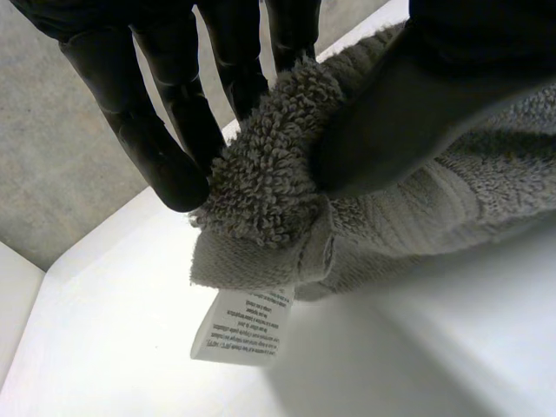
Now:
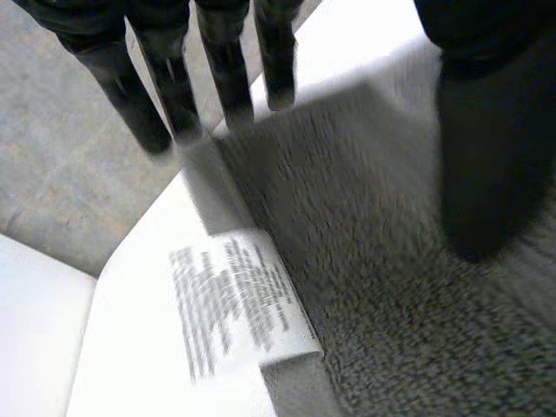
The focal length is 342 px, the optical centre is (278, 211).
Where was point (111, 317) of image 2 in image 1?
[58, 299]
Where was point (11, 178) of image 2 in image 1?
out of view
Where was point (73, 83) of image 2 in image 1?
[64, 122]
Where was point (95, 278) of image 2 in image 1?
[44, 271]
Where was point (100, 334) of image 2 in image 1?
[46, 311]
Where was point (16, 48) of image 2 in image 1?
[28, 91]
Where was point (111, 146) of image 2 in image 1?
[82, 171]
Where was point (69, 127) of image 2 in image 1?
[52, 151]
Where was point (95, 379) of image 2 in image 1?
[41, 338]
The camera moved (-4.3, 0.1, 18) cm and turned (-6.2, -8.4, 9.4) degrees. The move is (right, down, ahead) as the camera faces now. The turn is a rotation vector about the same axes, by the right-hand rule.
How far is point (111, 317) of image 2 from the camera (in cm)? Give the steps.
Match in image 1: (58, 299)
Lens distortion: small
Without the rotation = (58, 299) rotated by (6.2, 8.4, -9.4) degrees = (140, 283)
Parallax in y = 283 − 317 = -34 px
Pixels from centre = 283 − 211 = 72 px
Depth = (focal length × move down − pixels from centre × move ahead) / parallax = (342 × 0.1 − 72 × 18) / (-34) = (34.2 − 1296) / (-34) = -1261.8 / (-34) = 37.1 cm
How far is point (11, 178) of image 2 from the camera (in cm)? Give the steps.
Match in image 1: out of view, so can't triangulate
Depth by eye ≈ 45.4 cm
